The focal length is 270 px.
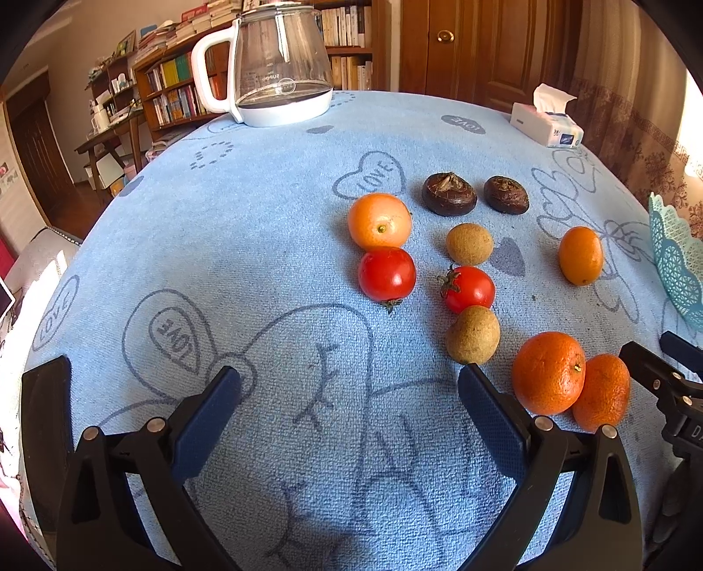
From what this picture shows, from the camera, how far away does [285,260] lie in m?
0.159

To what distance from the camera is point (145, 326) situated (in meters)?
0.128

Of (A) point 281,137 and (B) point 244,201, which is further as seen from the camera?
(A) point 281,137

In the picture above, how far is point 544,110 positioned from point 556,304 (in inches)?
15.53

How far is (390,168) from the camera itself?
223mm

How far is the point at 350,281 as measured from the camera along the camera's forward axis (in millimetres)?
149

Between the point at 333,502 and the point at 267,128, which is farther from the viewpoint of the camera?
the point at 267,128

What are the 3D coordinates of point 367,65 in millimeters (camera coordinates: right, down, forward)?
(76, -921, 824)

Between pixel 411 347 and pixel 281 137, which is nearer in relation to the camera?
pixel 411 347

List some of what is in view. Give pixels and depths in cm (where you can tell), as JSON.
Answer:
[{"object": "cherry tomato", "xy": [468, 289], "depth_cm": 12.2}, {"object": "glass jug", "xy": [281, 62]}, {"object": "brown longan", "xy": [472, 335], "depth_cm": 10.6}, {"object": "pale orange fruit", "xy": [379, 221], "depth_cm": 13.7}]

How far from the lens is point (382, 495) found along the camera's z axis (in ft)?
0.269

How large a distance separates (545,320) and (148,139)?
237.9 centimetres

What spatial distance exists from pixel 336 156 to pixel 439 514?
0.274 metres

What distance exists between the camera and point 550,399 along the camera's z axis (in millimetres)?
84

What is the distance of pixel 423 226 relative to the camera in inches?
7.01

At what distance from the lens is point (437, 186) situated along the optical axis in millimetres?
177

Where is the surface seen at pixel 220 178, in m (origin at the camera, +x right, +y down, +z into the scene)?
(-0.121, -0.104, 0.218)
